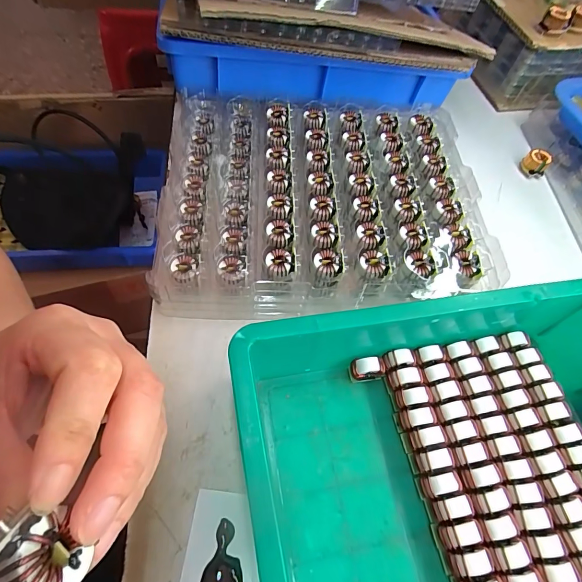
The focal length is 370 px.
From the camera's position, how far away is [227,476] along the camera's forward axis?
267 mm

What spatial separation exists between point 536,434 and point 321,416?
0.519 feet

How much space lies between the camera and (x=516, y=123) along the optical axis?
53.3 centimetres

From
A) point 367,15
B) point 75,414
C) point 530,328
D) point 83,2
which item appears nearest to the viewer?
point 75,414

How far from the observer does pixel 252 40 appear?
0.378 meters

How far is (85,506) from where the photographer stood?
0.344ft

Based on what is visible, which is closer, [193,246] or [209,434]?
[209,434]

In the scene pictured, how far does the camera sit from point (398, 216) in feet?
1.138

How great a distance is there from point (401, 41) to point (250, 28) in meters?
0.165

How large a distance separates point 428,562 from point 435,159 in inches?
14.20

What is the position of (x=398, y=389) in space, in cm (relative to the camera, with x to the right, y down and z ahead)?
(8.3, 7.6, 28.3)

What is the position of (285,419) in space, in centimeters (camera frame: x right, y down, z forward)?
(-0.4, 10.1, 28.7)

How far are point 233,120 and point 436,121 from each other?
0.776ft

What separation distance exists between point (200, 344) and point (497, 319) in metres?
0.243

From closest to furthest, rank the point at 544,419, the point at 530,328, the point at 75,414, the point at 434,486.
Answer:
the point at 75,414, the point at 434,486, the point at 544,419, the point at 530,328

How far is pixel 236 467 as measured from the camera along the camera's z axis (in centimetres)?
27.1

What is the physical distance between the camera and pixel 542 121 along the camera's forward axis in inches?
19.82

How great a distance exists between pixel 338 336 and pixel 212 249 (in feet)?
0.462

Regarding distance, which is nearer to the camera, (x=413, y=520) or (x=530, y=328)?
(x=413, y=520)

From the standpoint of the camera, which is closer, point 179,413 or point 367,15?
point 179,413

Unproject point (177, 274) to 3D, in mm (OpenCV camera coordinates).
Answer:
(-96, -14, 308)

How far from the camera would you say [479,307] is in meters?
0.262

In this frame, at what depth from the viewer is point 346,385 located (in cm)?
30.3
